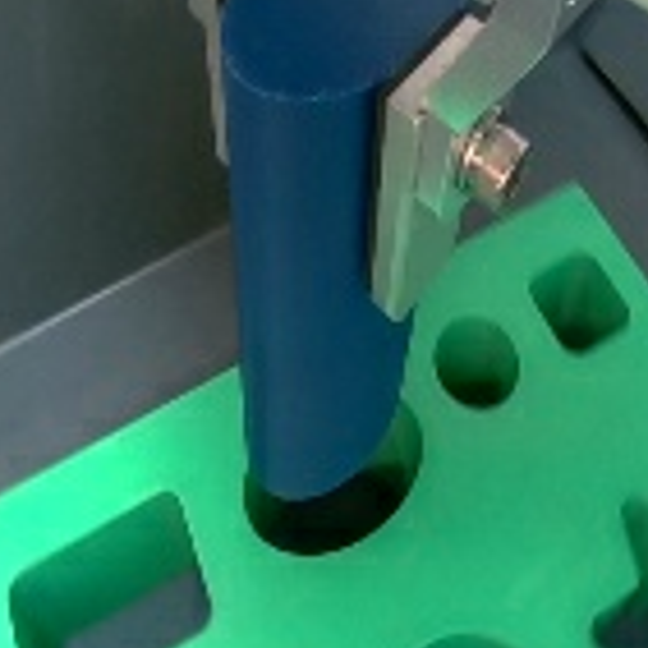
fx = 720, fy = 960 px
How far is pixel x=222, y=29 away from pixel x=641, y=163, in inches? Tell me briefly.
The straight-line distance between pixel x=222, y=29 and pixel x=641, y=163 is 10.6 in.

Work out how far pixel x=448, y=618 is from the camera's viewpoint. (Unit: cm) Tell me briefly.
Pixel x=448, y=618 lies at roughly 19.6 cm from the camera.

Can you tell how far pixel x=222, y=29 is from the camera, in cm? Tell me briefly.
Pixel x=222, y=29 is at a depth of 11.7 cm.

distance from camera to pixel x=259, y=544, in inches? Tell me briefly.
The camera is separated from pixel x=259, y=544 by 8.1 in.

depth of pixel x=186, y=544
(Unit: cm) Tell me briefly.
The z-distance from the camera to pixel x=186, y=544 is 23.9 cm.

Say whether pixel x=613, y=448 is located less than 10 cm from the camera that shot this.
no

